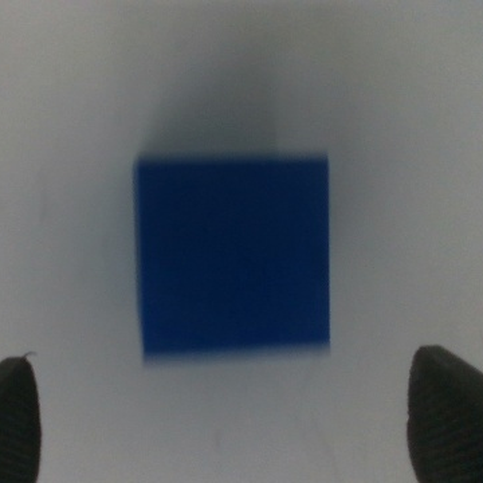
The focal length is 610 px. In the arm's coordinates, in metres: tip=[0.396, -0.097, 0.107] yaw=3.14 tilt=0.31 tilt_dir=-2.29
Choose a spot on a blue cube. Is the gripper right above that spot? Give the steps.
Blue cube: pixel (234, 255)
Where the gripper would land: (184, 339)
Offset right in the image ≈ 0.014 m
Offset up in the image ≈ 0.022 m
Image right, in the arm's axes = (cos(yaw), sin(yaw)) = (cos(3.14), sin(3.14)) = (-1.000, 0.002)
Image up, in the arm's axes = (-sin(yaw), cos(yaw)) = (-0.002, -1.000)
Move = offset right × image right + offset up × image up = 0.014 × (-1.000, 0.002) + 0.022 × (-0.002, -1.000) = (-0.014, -0.022) m
Goal = tip + move = (0.396, -0.097) + (-0.014, -0.022) = (0.382, -0.119) m
Distance to move = √((-0.014)² + (-0.022)²) = 0.026 m
Lined up (within 0.02 m)? 0.026 ≥ 0.02, so no
